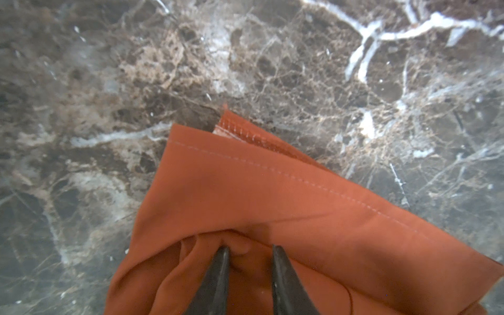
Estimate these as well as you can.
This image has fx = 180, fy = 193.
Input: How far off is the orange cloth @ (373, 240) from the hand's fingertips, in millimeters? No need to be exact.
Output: 79 millimetres
